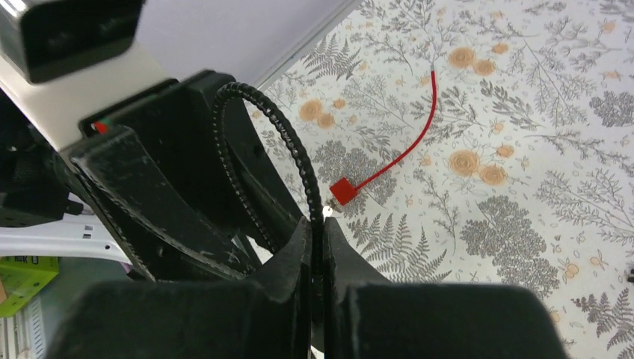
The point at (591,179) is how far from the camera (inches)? About 15.5 inches.
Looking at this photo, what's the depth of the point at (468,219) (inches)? The point at (468,219) sits about 17.0 inches away.
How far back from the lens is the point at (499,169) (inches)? That's 17.2 inches.
